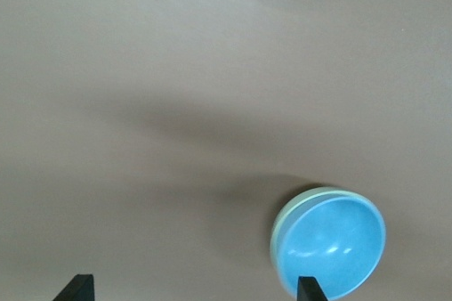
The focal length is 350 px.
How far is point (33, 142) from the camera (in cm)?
39.9
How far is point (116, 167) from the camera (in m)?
0.416
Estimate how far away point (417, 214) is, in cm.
46.5
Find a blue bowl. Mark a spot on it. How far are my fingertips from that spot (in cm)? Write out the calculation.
Where the fingertips would meet: at (197, 283), depth ≈ 16.4 cm
Blue bowl: at (329, 231), depth ≈ 44.9 cm
Forward = object depth - fingertip depth = 44.9 - 16.4 = 28.5 cm
Right of the fingertips ≈ 15.5 cm
Down from the fingertips ≈ 4.0 cm
Total distance = √(forward² + right² + down²) = √(28.5² + 15.5² + 4.0²) = 32.7 cm
